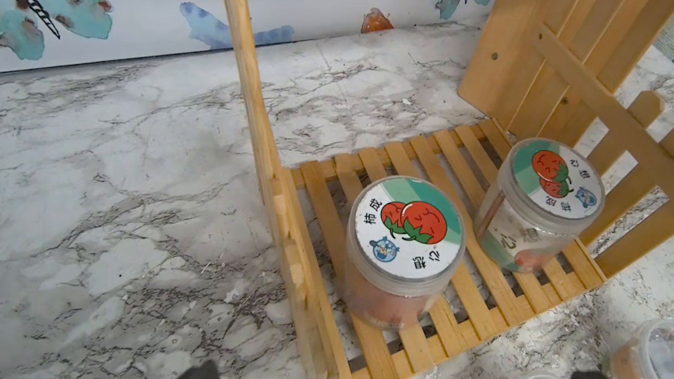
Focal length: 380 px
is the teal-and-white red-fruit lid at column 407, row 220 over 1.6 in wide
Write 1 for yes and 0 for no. 1
